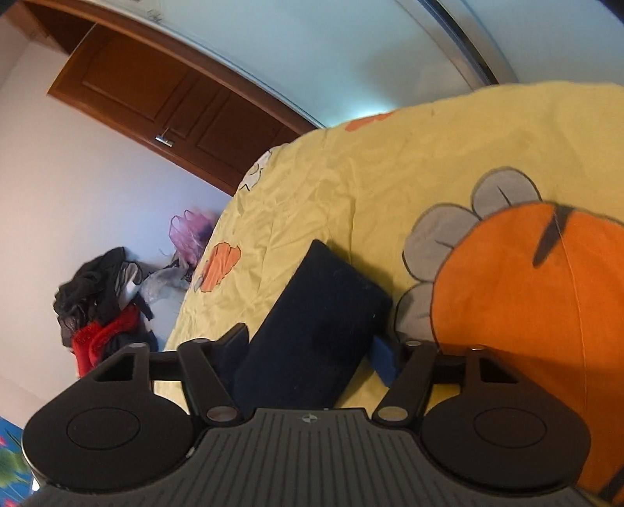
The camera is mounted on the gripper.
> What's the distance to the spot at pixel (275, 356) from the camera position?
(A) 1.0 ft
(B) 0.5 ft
(B) 0.5 ft
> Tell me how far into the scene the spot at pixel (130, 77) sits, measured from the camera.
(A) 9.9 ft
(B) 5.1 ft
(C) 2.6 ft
(B) 5.1 ft
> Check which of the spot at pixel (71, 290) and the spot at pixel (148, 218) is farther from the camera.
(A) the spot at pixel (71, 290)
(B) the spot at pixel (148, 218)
(B) the spot at pixel (148, 218)
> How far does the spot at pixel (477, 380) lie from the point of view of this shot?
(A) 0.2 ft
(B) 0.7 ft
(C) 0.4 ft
(A) 0.2 ft
